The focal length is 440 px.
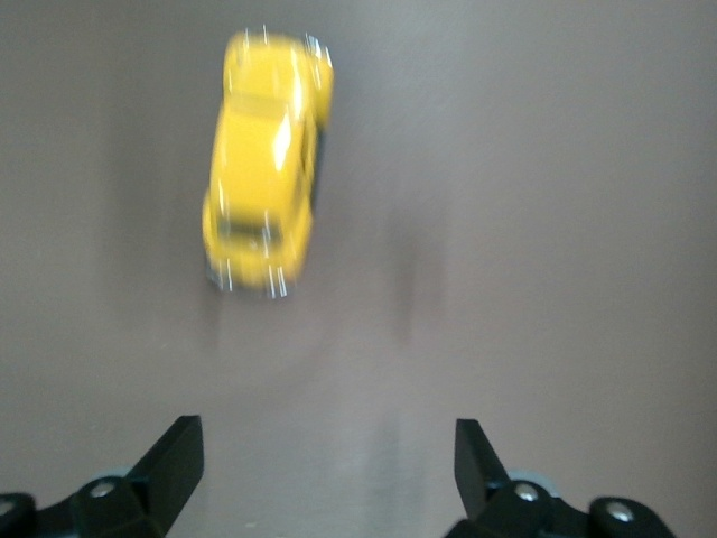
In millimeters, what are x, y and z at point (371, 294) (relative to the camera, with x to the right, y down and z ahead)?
(5, 11, 203)

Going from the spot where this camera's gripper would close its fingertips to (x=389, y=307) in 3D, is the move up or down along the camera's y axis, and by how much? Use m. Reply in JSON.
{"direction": "up", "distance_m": 0.042}

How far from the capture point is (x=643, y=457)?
214 mm

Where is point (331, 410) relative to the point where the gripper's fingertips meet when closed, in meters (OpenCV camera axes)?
(-0.003, 0.005, 0.038)

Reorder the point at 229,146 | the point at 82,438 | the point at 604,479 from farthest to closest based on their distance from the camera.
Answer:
the point at 604,479 → the point at 82,438 → the point at 229,146

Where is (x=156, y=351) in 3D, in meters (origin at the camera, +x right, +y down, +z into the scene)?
(-0.092, 0.036, 0.194)

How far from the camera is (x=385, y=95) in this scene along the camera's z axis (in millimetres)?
202

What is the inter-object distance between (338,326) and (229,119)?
100mm

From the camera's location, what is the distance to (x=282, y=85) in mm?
164

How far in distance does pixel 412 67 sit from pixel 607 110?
9.8 centimetres

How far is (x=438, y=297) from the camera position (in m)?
0.205

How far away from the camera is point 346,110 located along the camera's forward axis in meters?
0.201

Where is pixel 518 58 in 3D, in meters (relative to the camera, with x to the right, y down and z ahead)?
(0.075, -0.102, 0.207)

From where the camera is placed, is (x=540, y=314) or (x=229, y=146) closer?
(x=229, y=146)

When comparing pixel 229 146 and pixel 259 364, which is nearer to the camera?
pixel 229 146

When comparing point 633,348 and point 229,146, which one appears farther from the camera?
point 633,348

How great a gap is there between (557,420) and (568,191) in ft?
0.368

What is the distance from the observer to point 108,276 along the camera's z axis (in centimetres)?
19.3

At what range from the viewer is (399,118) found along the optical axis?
7.98 inches

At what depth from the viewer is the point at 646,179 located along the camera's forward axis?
0.695ft

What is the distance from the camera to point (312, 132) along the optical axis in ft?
0.604

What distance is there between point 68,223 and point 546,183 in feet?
0.726

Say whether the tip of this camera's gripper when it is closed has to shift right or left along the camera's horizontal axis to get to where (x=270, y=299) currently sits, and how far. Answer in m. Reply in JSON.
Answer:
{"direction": "left", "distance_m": 0.031}

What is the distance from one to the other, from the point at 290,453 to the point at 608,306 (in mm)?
169

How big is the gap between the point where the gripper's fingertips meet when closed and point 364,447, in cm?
4.7

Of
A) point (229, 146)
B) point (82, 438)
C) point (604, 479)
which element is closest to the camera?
point (229, 146)

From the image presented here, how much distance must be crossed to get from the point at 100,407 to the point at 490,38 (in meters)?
0.248
